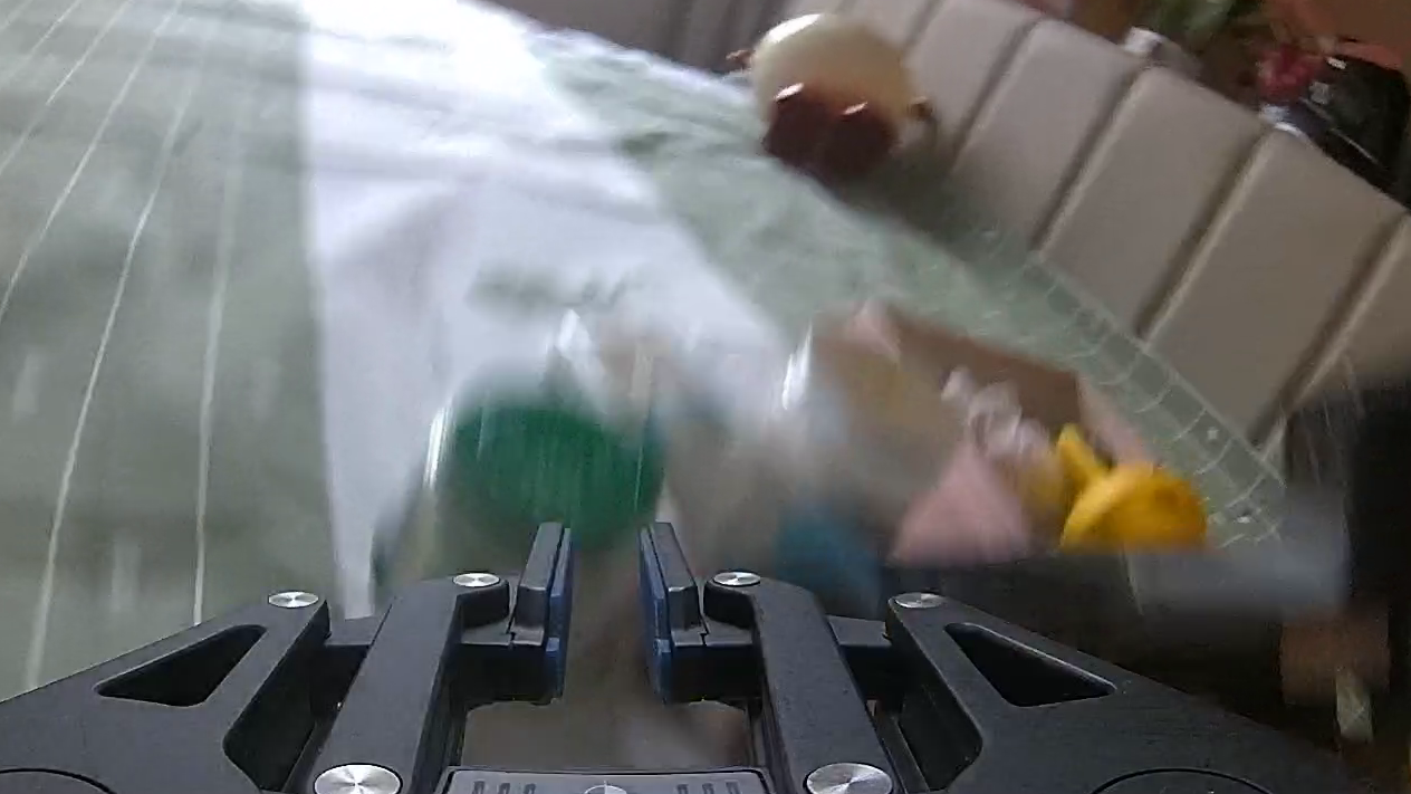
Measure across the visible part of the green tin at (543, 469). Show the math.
Real span: about 6.1 cm
Endpoints: (449, 453), (657, 489)
Span in pixels = sqrt((657 - 449)^2 + (489 - 453)^2) = 211 px
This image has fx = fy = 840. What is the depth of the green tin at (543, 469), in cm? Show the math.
Distance = focal length * real span / span in pixels = 840 * 6.1 / 211 = 24.3 cm
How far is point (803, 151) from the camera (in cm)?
98.7
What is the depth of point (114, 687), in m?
0.07
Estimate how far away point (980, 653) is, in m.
0.08
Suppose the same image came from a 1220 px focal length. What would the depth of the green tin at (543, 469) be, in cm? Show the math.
Distance = focal length * real span / span in pixels = 1220 * 6.1 / 211 = 35.3 cm
